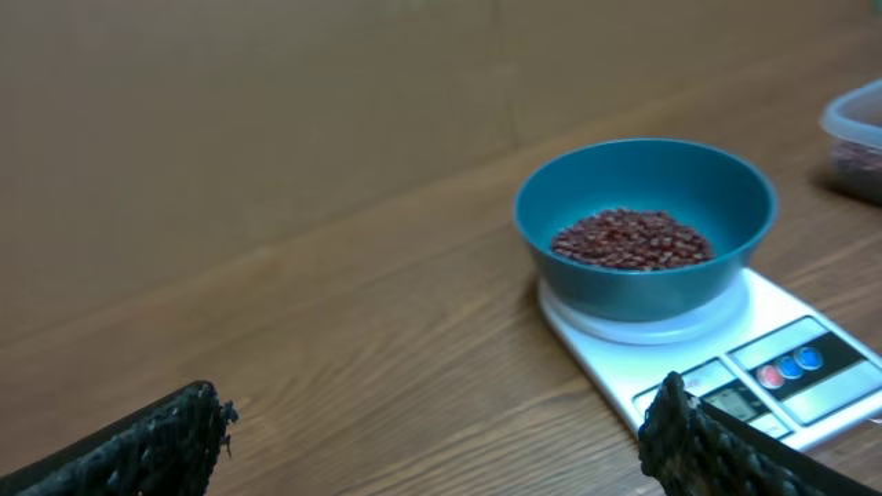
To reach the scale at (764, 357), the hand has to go right.
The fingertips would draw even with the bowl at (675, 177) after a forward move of 280mm.
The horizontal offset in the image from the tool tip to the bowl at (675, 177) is 189mm right.
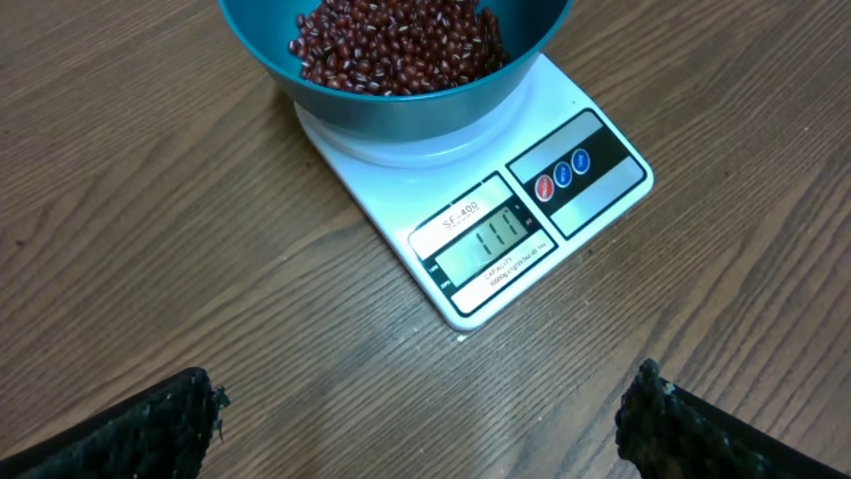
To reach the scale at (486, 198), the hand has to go right.
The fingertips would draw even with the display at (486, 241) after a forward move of 143mm.
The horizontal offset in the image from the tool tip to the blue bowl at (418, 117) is 3mm left.
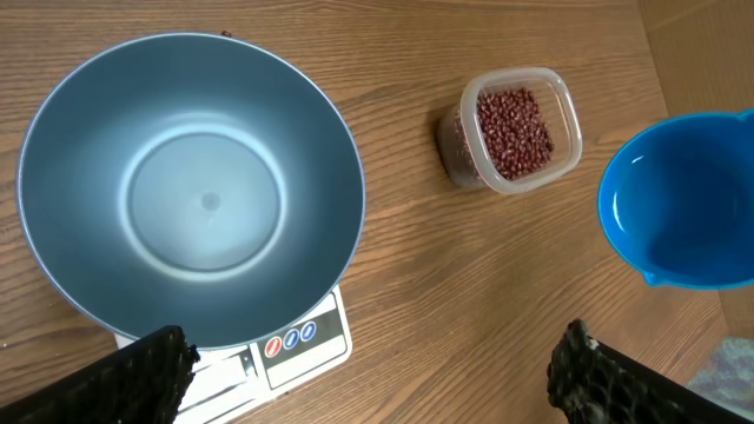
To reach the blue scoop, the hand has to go right.
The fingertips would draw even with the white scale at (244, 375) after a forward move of 123mm.
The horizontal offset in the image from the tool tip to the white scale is 96mm left.
